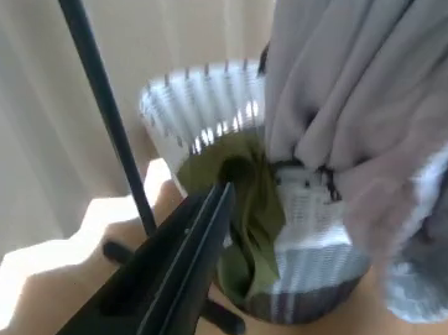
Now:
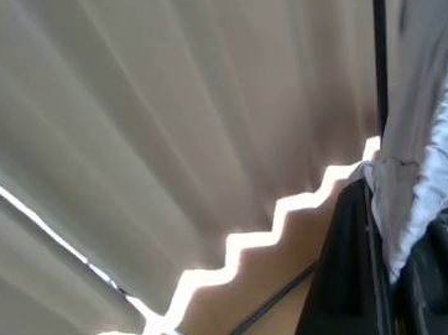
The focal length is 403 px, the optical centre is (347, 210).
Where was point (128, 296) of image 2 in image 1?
out of view
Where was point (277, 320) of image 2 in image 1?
out of view
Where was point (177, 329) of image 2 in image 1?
out of view
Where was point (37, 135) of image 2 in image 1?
out of view
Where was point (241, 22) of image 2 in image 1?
out of view
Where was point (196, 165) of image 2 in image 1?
out of view
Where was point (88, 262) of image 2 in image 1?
out of view
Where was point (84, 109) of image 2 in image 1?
out of view
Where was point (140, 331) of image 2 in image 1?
out of view
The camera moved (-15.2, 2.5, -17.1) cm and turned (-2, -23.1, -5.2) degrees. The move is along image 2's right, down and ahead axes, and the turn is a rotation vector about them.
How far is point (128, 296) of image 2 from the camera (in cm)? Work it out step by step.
In image 1: out of view, so can't triangulate
Depth by eye ≈ 87.9 cm
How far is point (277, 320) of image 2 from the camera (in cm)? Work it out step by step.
In image 1: out of view, so can't triangulate
Depth by eye ≈ 100.5 cm
